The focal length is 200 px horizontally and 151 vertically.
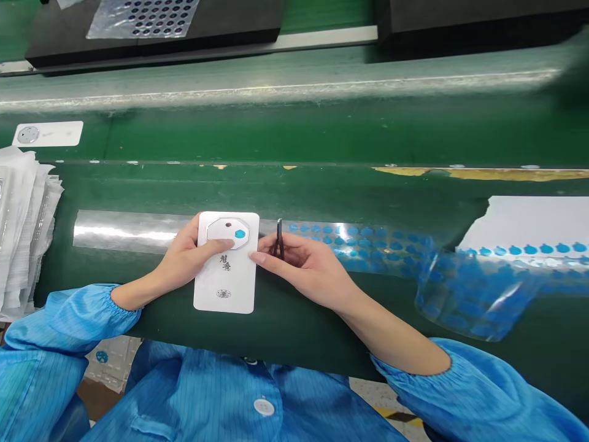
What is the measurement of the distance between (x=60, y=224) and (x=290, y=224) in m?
0.403

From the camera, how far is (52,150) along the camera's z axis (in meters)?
0.217

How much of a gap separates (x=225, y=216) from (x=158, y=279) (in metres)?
0.132

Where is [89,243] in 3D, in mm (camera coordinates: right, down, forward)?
(-316, 52, 220)

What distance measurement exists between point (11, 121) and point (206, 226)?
0.533 meters

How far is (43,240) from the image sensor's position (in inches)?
7.02

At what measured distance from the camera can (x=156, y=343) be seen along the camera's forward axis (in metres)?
0.296

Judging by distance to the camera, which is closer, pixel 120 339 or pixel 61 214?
pixel 61 214

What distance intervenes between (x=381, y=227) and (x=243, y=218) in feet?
0.654

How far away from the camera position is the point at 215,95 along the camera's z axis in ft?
1.165

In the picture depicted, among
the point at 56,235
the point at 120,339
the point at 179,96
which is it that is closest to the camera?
the point at 56,235

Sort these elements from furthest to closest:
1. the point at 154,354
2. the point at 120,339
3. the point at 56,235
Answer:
the point at 120,339 > the point at 154,354 > the point at 56,235

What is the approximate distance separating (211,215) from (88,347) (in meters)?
0.315

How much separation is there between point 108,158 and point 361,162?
0.430 m

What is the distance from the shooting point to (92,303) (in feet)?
0.543

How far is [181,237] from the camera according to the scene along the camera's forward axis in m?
0.211

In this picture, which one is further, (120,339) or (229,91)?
(120,339)

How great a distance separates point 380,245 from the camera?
382mm

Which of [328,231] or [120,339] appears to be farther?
[120,339]

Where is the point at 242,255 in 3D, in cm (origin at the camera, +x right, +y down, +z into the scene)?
(-5.4, 5.6, 25.4)

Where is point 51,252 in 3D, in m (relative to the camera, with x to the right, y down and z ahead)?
(-0.388, 0.075, 0.191)

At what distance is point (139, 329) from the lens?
234 millimetres

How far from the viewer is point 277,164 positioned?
0.359m
